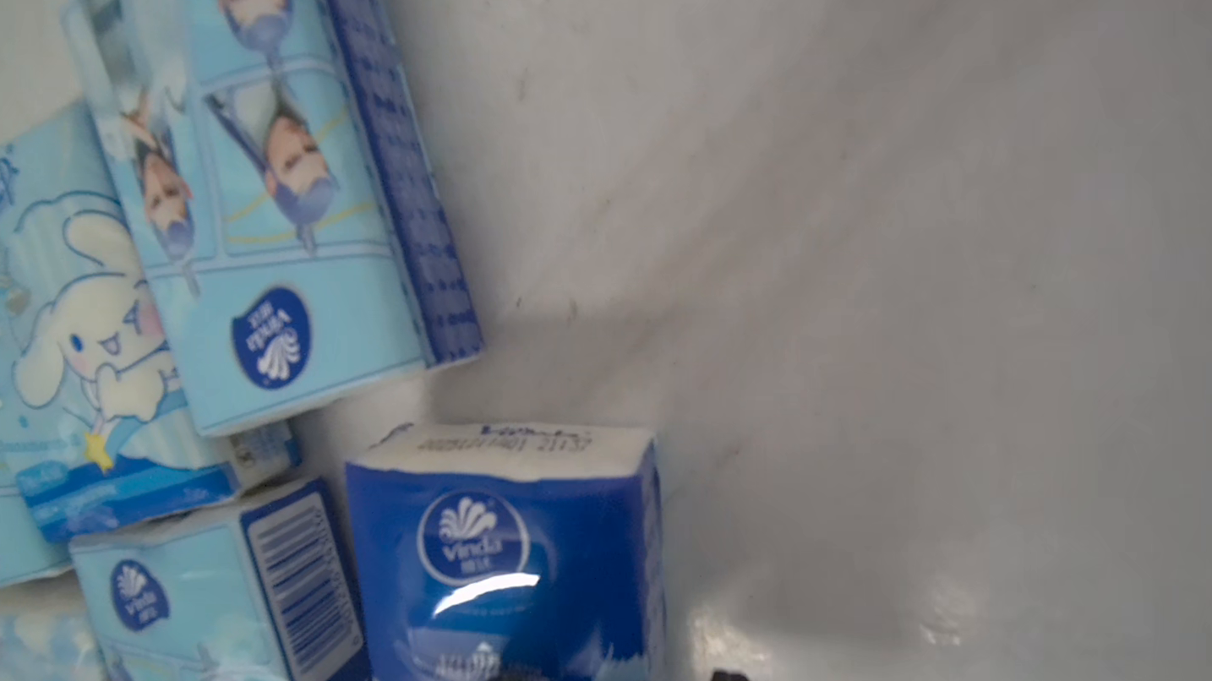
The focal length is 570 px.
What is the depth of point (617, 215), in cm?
10.1
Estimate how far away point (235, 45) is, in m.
0.085
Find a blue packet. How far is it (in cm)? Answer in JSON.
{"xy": [505, 521], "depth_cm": 8.3}
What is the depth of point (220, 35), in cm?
8.6
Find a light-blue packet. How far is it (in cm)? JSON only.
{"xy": [229, 35], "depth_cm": 8.5}
